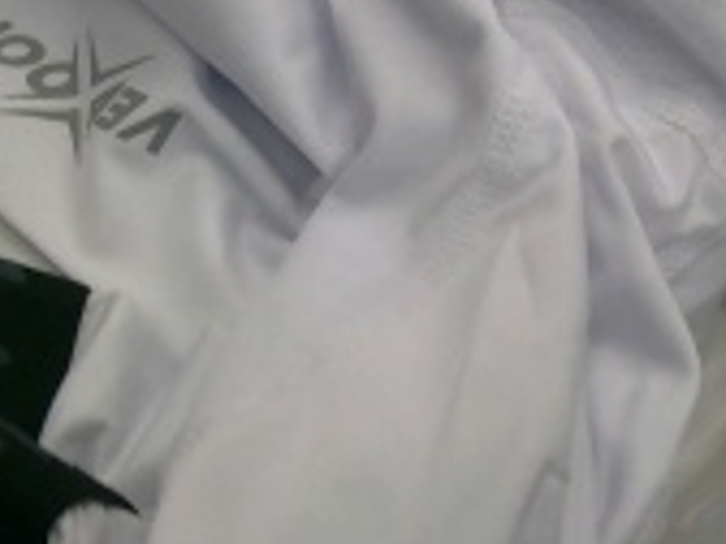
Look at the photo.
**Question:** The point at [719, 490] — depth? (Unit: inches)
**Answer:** 6.5 inches

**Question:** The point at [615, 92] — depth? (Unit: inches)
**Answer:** 6.0 inches

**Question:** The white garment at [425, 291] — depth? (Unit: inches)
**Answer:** 5.5 inches

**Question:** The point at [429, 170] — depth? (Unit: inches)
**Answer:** 6.1 inches

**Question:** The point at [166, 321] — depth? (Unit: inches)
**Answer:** 7.0 inches

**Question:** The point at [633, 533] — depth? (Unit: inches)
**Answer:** 5.0 inches

